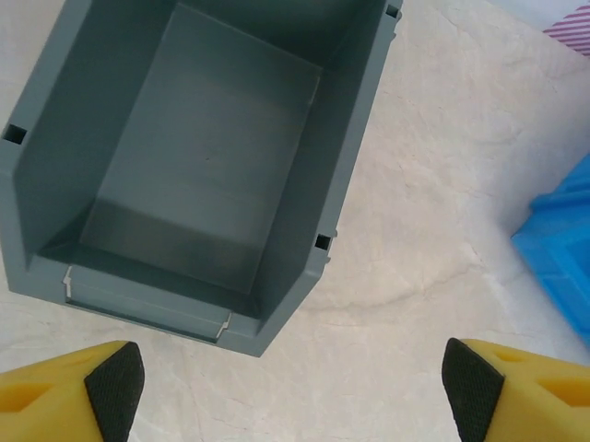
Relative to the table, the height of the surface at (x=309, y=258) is 114 mm.
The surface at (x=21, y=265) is 67 mm above the table.
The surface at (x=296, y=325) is 0 mm above the table.
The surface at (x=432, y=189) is 0 mm above the table.
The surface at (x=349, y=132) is 115 mm above the table.
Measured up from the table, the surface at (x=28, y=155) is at 109 mm.
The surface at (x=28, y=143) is 113 mm above the table.
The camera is 285 mm above the table.
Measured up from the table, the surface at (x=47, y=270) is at 61 mm.
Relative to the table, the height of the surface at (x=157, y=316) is 50 mm.
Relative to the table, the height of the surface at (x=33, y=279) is 59 mm.
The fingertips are 193 mm off the table.
